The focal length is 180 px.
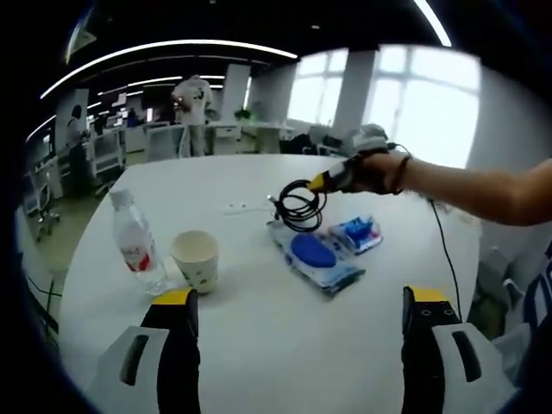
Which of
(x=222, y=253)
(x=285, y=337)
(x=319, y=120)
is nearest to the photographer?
(x=285, y=337)

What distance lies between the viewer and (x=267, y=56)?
368.9cm

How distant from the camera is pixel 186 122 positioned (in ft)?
6.12

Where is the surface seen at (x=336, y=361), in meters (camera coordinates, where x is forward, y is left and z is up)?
(0.179, -0.055, -0.199)

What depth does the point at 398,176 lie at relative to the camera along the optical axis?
0.27m

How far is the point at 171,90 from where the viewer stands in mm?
1865

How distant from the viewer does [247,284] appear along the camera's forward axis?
27.7 centimetres

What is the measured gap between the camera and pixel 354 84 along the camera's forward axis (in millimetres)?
2371

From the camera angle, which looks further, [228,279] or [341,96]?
[341,96]

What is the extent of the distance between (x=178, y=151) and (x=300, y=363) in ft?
5.75

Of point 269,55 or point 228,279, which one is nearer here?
point 228,279

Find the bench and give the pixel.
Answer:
[259,345]

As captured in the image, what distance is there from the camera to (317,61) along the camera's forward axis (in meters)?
2.91

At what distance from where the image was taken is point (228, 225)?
15.86 inches

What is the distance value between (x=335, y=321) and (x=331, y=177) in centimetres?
25.2

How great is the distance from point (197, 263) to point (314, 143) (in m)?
2.84

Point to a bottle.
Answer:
(136, 242)

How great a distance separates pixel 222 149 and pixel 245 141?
86.8 cm

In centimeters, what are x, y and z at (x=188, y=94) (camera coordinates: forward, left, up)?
(164.0, 133.6, 147.4)
